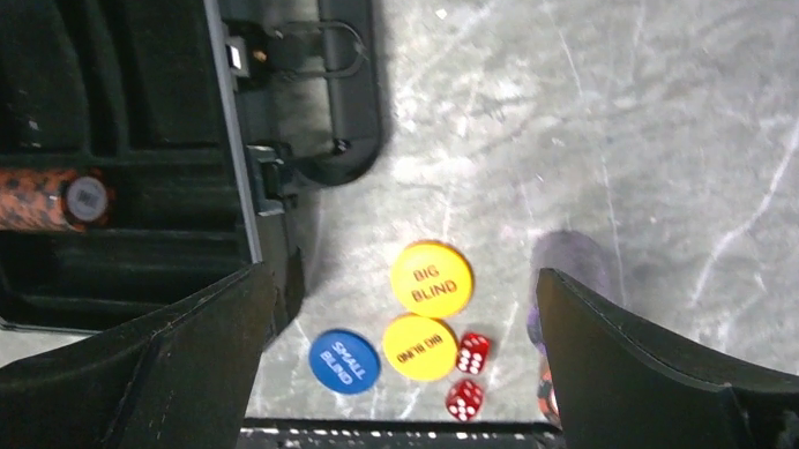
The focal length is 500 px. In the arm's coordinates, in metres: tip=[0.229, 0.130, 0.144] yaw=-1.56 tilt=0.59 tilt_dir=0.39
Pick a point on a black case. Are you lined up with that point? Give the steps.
Black case: at (109, 62)
Spot straight below the gripper: (474, 167)
Gap right in the image: about -0.206 m
Gap up in the image: about 0.055 m
Image right, in the arm's axes = (cos(yaw), sin(yaw)) = (cos(-1.56), sin(-1.56)) = (0.011, -1.000)
Image up, in the arm's axes = (-sin(yaw), cos(yaw)) = (1.000, 0.011)
Move = gap right * image right + gap up * image up = -0.206 * (0.011, -1.000) + 0.055 * (1.000, 0.011) = (0.053, 0.207) m
Goal = tip + move = (0.229, 0.130) + (0.053, 0.207) = (0.282, 0.337) m
Length of the move = sqrt(0.053^2 + 0.207^2) = 0.214 m
Lined up (within 0.02 m)? 0.214 >= 0.02, so no
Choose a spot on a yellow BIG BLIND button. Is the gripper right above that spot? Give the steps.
Yellow BIG BLIND button: at (432, 279)
Spot straight below the gripper: (474, 167)
Gap right in the image: about -0.023 m
Gap up in the image: about -0.069 m
Image right, in the arm's axes = (cos(yaw), sin(yaw)) = (cos(-1.56), sin(-1.56)) = (0.011, -1.000)
Image up, in the arm's axes = (-sin(yaw), cos(yaw)) = (1.000, 0.011)
Move = gap right * image right + gap up * image up = -0.023 * (0.011, -1.000) + (-0.069) * (1.000, 0.011) = (-0.069, 0.022) m
Goal = tip + move = (0.229, 0.130) + (-0.069, 0.022) = (0.160, 0.152) m
Length of the move = sqrt((-0.069)^2 + 0.022^2) = 0.072 m
Lined up (within 0.02 m)? 0.072 >= 0.02, so no
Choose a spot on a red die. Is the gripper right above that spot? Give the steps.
Red die: at (465, 395)
Spot straight below the gripper: (474, 167)
Gap right in the image: about 0.000 m
Gap up in the image: about -0.142 m
Image right, in the arm's axes = (cos(yaw), sin(yaw)) = (cos(-1.56), sin(-1.56)) = (0.011, -1.000)
Image up, in the arm's axes = (-sin(yaw), cos(yaw)) = (1.000, 0.011)
Move = gap right * image right + gap up * image up = 0.000 * (0.011, -1.000) + (-0.142) * (1.000, 0.011) = (-0.142, -0.002) m
Goal = tip + move = (0.229, 0.130) + (-0.142, -0.002) = (0.087, 0.128) m
Length of the move = sqrt((-0.142)^2 + (-0.002)^2) = 0.142 m
Lined up (within 0.02 m)? 0.142 >= 0.02, so no
